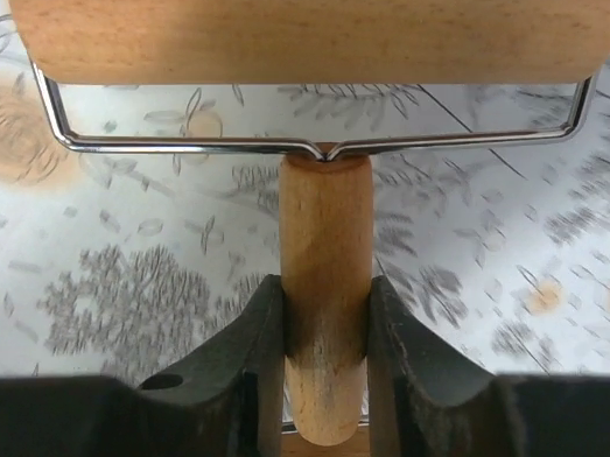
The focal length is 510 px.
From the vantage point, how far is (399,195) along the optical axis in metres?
0.165

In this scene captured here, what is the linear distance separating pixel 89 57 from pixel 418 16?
57mm

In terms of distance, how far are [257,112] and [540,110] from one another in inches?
3.50

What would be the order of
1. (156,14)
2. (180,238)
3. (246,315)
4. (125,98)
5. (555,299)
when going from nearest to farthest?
(156,14) < (246,315) < (125,98) < (180,238) < (555,299)

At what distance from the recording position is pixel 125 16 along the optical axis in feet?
0.269

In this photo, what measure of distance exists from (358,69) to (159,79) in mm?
36

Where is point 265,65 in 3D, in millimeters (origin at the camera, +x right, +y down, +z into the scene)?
(-7, -29, 89)

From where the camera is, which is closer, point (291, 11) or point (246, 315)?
point (291, 11)

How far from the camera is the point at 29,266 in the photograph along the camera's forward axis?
0.163 m

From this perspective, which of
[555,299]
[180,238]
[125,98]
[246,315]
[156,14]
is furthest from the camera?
[555,299]

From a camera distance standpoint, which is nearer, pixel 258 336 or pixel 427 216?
pixel 258 336

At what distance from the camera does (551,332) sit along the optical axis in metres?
0.207

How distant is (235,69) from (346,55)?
0.020 meters

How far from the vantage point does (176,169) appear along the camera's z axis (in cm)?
15.2

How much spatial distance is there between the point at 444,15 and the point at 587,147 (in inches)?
4.23

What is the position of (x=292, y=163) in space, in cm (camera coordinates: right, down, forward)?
(-0.3, -1.4, 11.2)

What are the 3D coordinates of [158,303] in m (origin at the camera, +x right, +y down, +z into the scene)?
(-0.050, 0.026, 0.176)

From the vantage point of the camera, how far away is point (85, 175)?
5.89 inches

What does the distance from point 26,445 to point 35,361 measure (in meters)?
0.170

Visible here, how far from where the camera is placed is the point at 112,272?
167 millimetres

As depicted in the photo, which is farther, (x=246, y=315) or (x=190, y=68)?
(x=246, y=315)

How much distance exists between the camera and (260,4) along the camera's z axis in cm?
8.1

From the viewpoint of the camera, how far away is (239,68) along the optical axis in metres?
0.089
